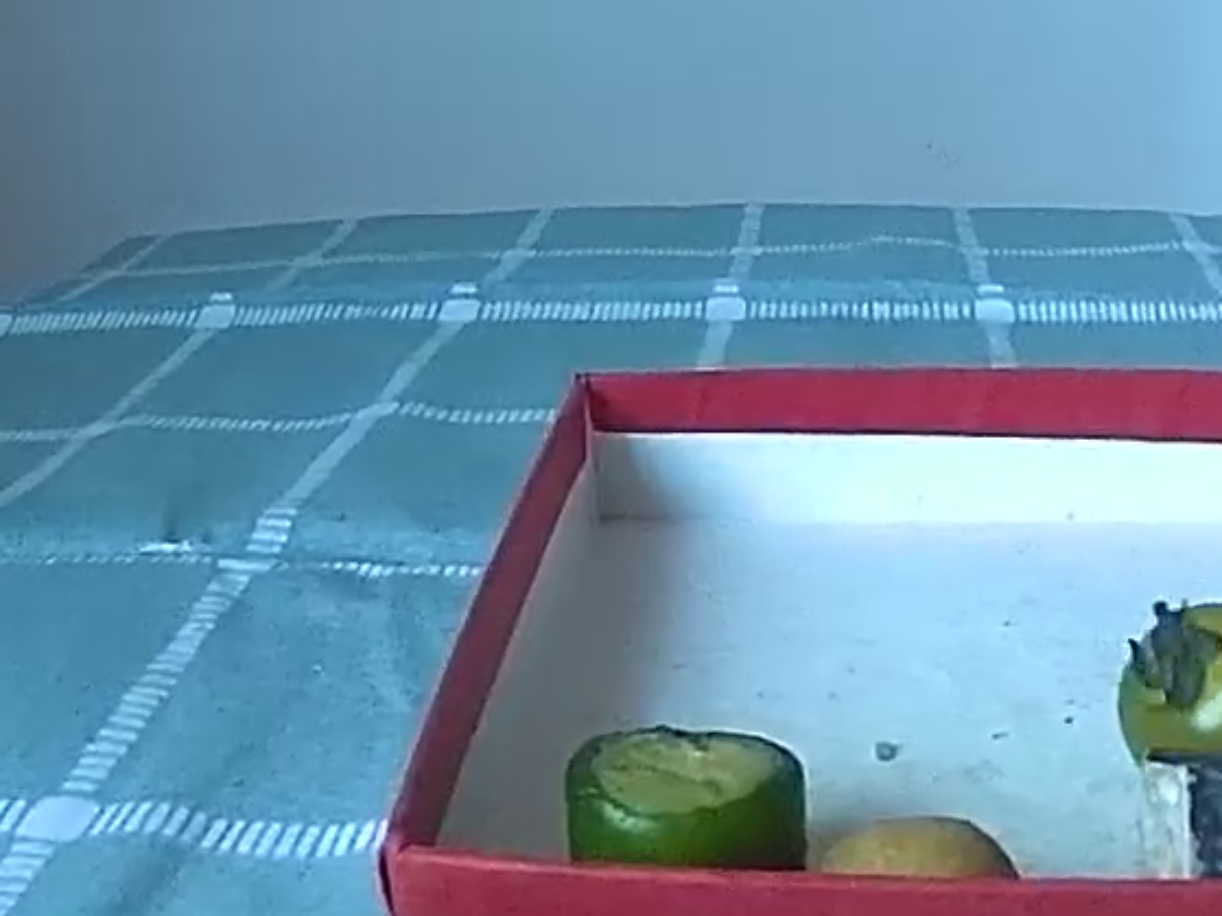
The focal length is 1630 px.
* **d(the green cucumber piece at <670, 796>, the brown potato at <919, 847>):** 0.032 m
